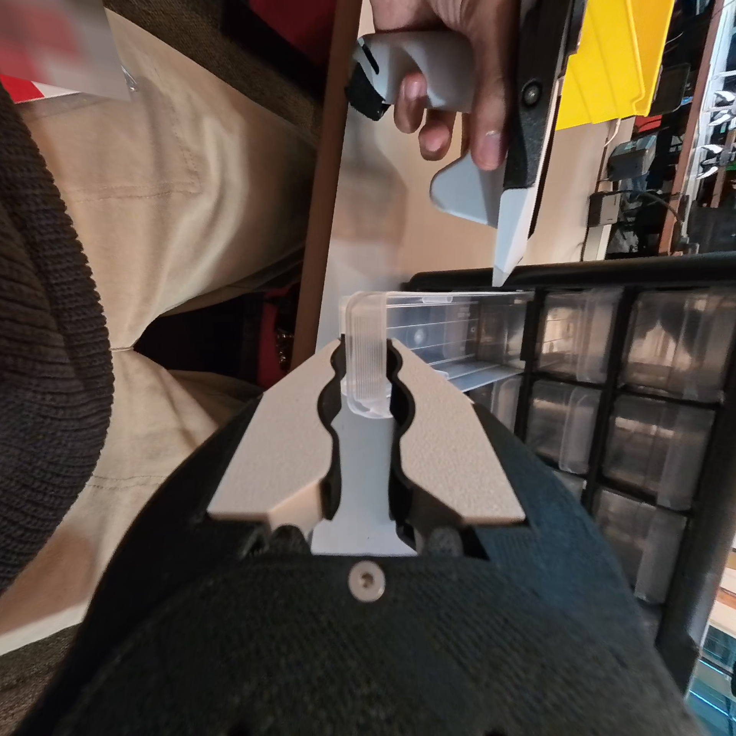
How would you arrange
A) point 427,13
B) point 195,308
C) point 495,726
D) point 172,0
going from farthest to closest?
point 172,0 → point 195,308 → point 427,13 → point 495,726

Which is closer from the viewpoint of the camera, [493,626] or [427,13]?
[493,626]

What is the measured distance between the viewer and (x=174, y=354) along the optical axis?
336 millimetres

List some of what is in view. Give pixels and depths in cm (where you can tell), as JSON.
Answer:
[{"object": "yellow bin", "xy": [613, 59], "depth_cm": 29.4}, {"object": "clear drawer", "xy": [438, 330]}, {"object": "cabinet", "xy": [597, 275], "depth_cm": 17.2}]

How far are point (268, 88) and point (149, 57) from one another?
0.830 meters

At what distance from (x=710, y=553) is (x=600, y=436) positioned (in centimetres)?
6.8

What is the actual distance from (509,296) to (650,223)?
6.556 feet

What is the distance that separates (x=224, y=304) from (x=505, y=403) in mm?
319

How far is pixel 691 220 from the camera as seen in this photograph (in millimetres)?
1811

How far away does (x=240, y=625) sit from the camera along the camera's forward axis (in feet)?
0.147

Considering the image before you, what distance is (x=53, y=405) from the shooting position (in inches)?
5.33

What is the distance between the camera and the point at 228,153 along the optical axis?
0.809 feet

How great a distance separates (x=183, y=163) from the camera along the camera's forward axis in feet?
0.732

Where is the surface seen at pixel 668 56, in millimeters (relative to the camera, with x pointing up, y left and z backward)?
(1587, -1531, -1574)

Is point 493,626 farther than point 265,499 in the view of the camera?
No

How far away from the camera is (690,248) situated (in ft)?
4.682

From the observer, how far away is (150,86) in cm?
20.7

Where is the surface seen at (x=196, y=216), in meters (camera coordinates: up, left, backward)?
(0.117, 0.133, -0.239)
